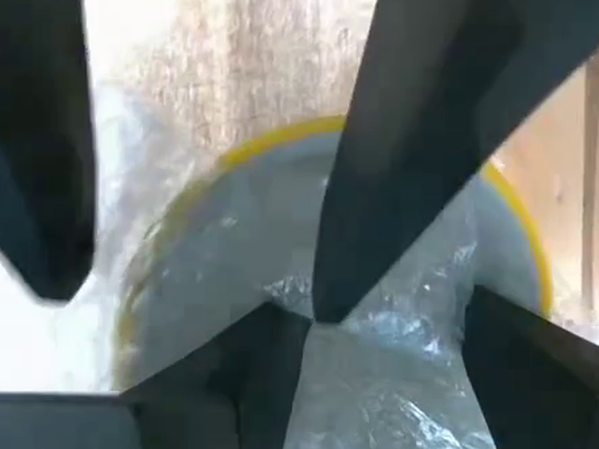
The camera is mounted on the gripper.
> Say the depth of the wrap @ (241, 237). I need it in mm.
around 104 mm
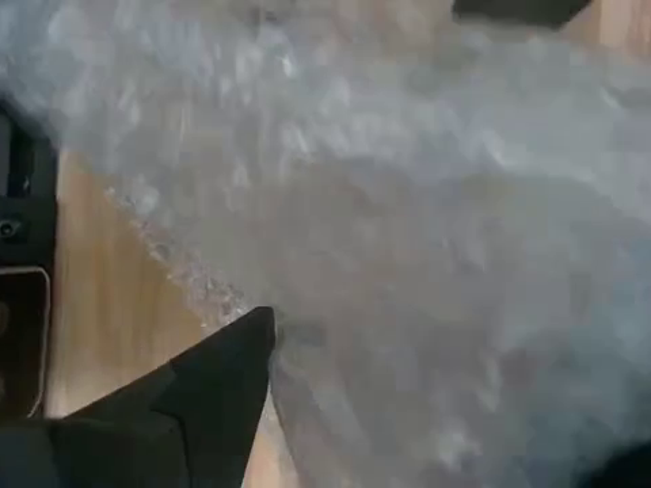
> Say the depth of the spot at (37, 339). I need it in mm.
around 130 mm
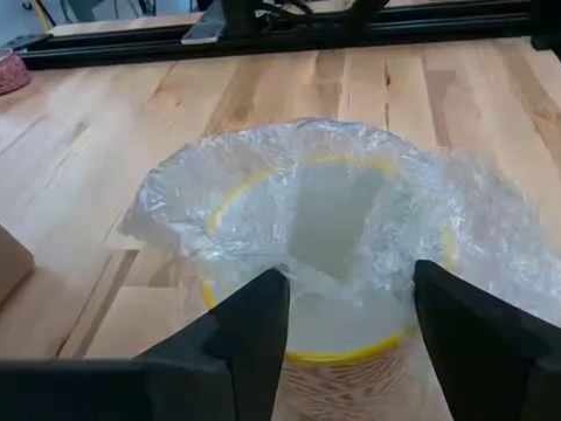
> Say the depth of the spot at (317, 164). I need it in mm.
around 152 mm
